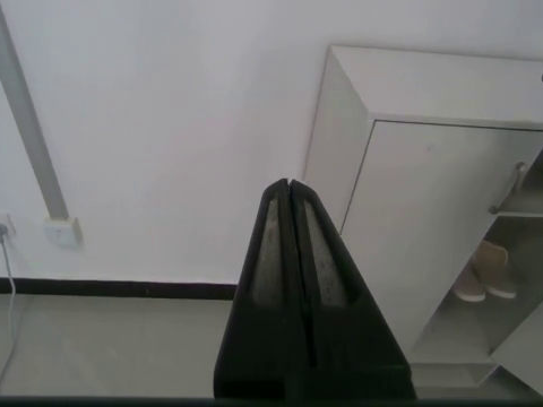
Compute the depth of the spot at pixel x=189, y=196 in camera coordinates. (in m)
Around 0.576 m.
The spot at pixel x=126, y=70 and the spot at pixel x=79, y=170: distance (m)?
Around 0.174 m.
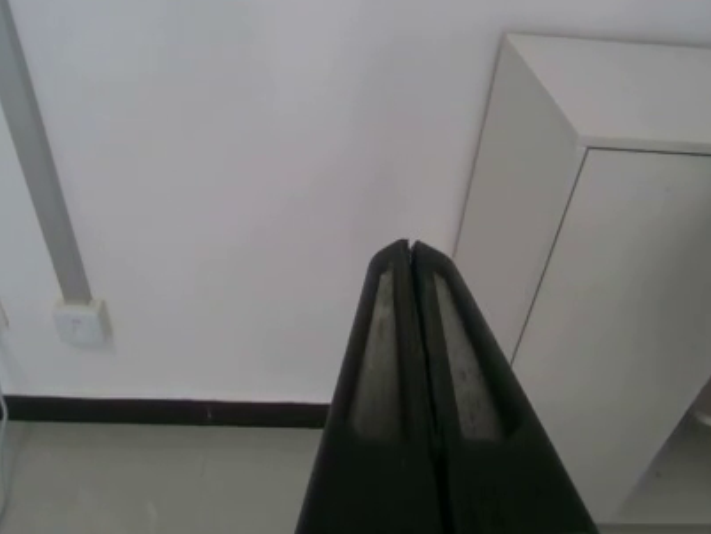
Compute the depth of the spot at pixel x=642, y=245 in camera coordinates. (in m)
Around 0.346 m.
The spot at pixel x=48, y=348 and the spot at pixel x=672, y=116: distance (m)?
Around 0.634 m.
